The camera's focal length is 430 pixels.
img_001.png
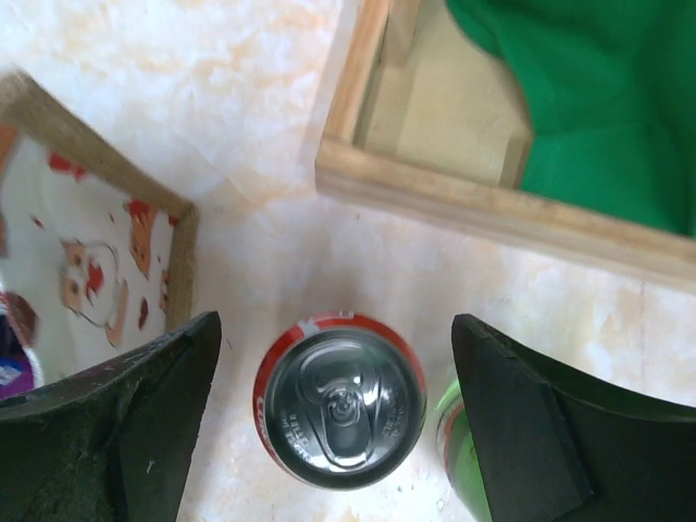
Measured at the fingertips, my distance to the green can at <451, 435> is 0.11 m.
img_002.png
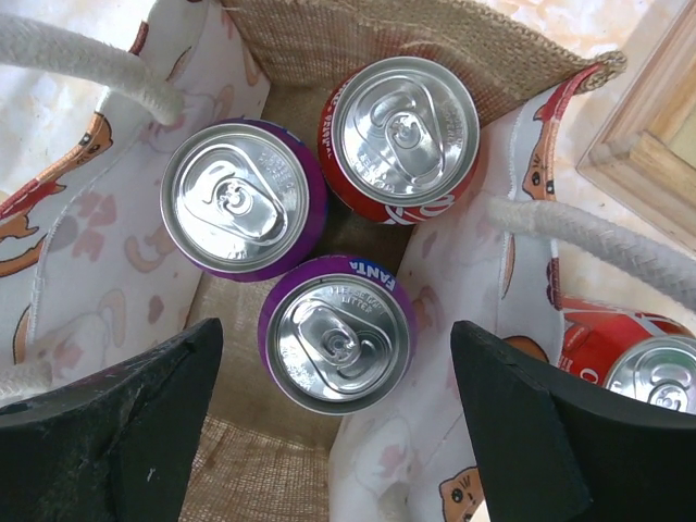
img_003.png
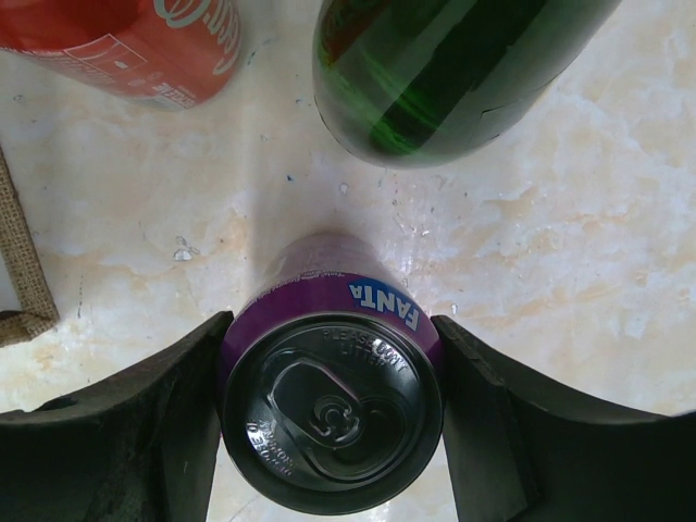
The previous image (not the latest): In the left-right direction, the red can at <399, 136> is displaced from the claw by 0.02 m right.
